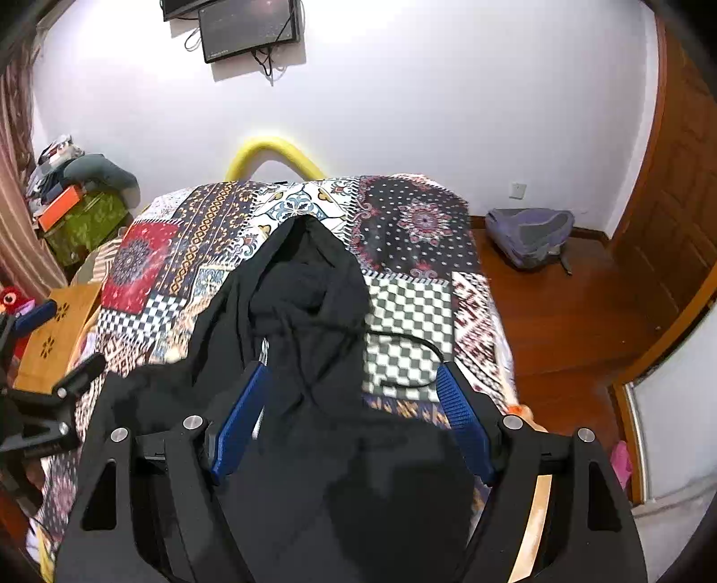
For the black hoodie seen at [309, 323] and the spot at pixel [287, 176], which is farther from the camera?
That's the spot at pixel [287, 176].
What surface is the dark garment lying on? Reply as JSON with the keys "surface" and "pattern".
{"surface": "cloth-covered bed or table", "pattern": "patchwork"}
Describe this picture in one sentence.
A black hooded garment is spread out on a patchwork cloth in a room with white walls and a reddish-brown floor, with black and blue gripper fingers in the foreground.
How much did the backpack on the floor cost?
I can't tell the backpack's price from a photo.
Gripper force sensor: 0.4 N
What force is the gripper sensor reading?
The gripper force sensor reads 0.4 N.
